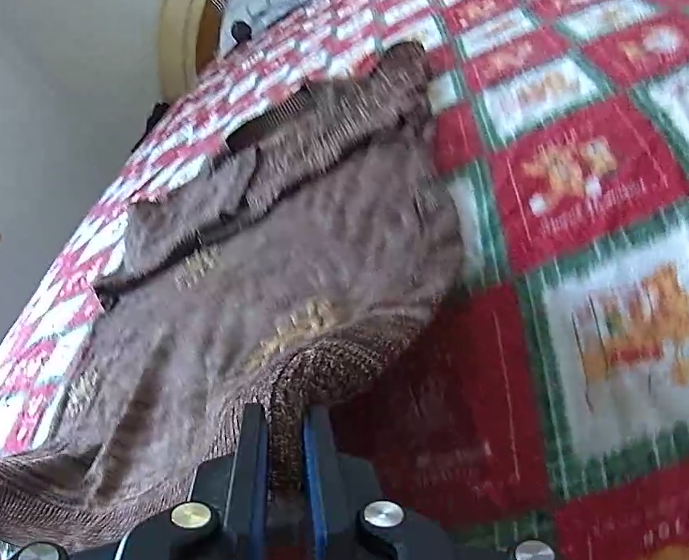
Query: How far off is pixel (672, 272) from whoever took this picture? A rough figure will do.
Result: 15cm
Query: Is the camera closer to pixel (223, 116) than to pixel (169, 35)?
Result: yes
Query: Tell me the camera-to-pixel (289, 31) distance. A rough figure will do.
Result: 112cm
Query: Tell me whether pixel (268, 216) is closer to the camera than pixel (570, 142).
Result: no
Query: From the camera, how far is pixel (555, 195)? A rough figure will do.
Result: 21cm
